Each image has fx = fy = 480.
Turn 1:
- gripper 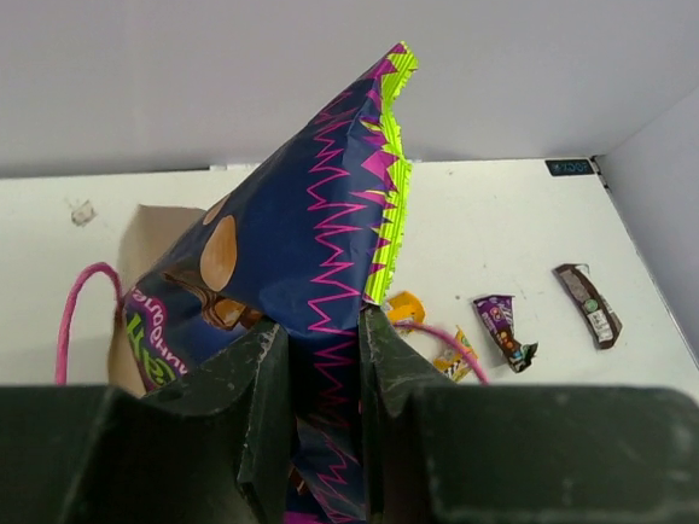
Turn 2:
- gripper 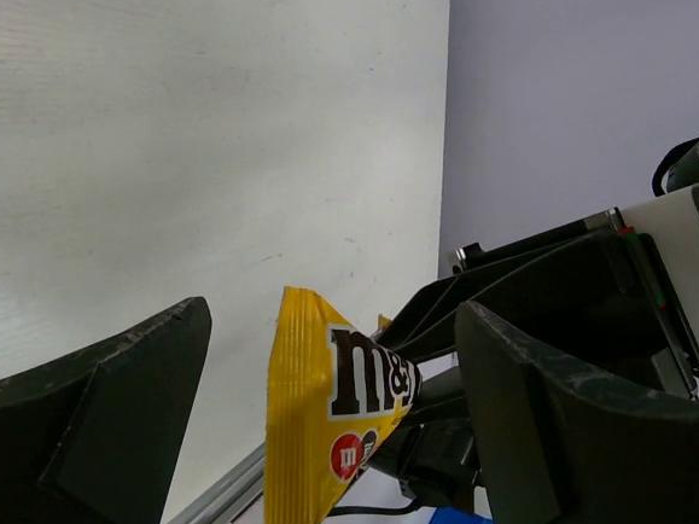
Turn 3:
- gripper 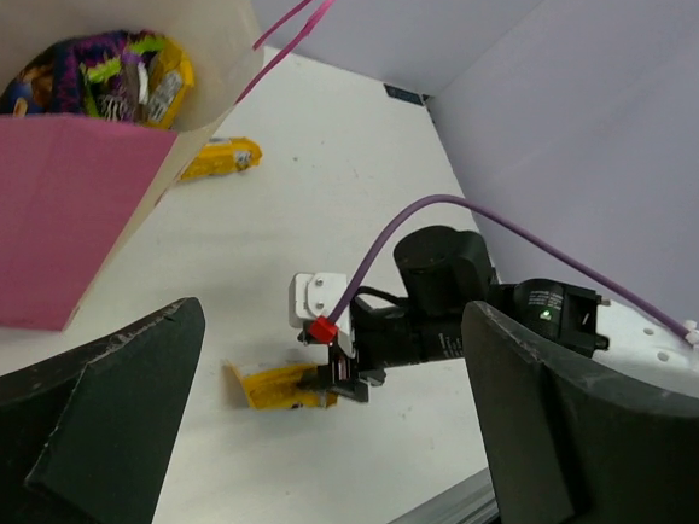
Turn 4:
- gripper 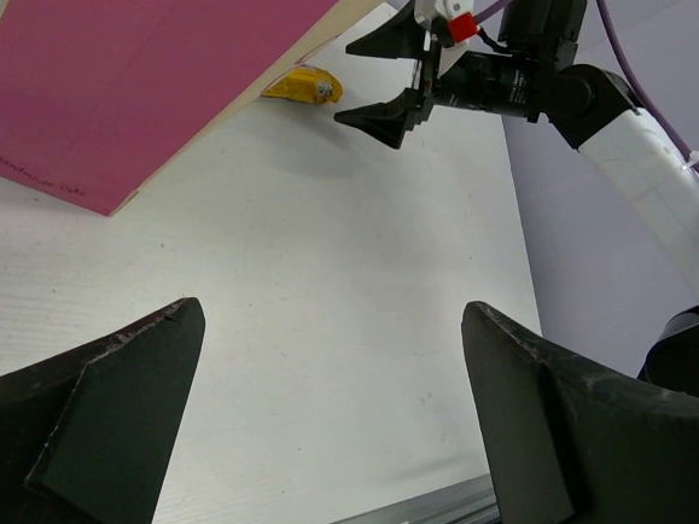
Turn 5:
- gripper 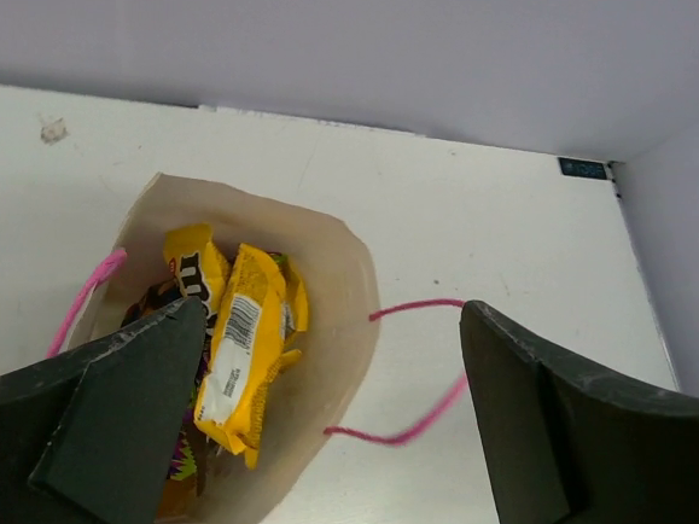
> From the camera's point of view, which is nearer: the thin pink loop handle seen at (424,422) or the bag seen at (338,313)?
The bag.
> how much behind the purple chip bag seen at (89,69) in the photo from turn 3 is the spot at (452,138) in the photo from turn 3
Approximately 26.2 in.
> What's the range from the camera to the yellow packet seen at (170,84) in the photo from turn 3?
Approximately 14.4 in.
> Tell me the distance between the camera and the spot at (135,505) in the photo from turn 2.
Approximately 3.9 in.
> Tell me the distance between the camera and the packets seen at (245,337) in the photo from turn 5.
Approximately 10.8 in.
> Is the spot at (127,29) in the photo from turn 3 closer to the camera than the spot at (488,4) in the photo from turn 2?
Yep.
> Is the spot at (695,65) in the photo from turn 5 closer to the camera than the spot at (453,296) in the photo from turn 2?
Nope.
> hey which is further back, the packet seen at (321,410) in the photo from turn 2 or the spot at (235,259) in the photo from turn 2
The spot at (235,259) in the photo from turn 2.
